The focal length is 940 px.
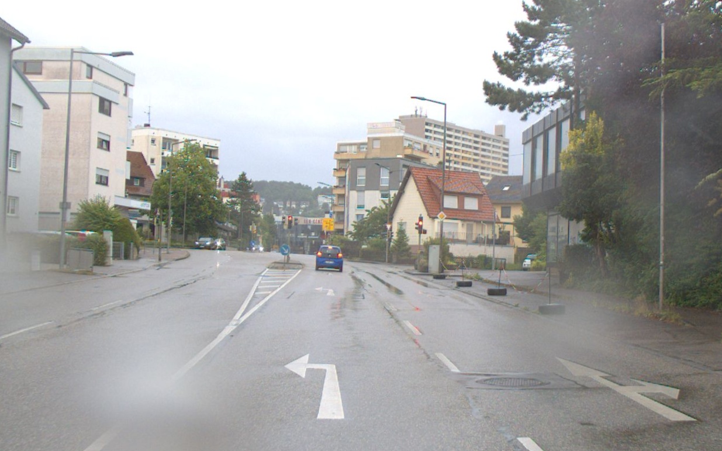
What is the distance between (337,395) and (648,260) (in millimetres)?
20952

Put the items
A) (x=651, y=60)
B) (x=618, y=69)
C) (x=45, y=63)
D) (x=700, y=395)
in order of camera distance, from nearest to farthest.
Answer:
(x=700, y=395) < (x=651, y=60) < (x=618, y=69) < (x=45, y=63)

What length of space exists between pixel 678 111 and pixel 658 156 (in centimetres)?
112

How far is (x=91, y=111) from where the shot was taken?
7562cm

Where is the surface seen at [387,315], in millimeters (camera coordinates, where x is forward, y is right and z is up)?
(20324, 587, -1841)

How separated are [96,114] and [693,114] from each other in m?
62.7

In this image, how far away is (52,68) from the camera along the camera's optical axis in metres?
77.9

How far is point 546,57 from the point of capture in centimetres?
3520

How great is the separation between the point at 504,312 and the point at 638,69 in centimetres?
634

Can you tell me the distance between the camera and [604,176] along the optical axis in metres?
28.8

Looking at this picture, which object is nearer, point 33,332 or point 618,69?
point 33,332

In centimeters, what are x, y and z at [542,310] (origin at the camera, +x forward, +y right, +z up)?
(2197, 425, -190)

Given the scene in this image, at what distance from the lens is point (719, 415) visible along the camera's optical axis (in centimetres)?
852

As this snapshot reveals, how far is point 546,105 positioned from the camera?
1446 inches

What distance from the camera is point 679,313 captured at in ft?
65.3

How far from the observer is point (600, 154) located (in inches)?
1249

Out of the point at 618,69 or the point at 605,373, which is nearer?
the point at 605,373

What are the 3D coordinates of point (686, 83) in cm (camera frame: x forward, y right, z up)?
(2138, 741, 308)

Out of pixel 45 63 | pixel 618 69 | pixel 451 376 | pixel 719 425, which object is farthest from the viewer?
pixel 45 63

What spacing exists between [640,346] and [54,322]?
397 inches

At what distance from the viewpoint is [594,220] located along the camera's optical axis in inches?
1352

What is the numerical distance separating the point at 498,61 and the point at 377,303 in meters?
13.2

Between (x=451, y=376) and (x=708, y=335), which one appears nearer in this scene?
(x=451, y=376)
